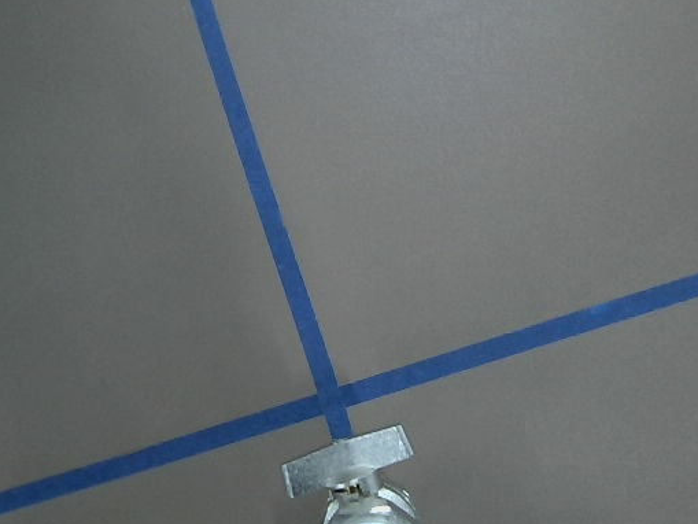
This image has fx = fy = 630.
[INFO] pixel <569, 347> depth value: 11.2 in
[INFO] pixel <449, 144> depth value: 11.6 in
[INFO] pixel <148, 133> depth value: 11.8 in
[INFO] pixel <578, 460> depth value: 11.0 in
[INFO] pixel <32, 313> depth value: 11.5 in
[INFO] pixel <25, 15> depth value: 12.0 in
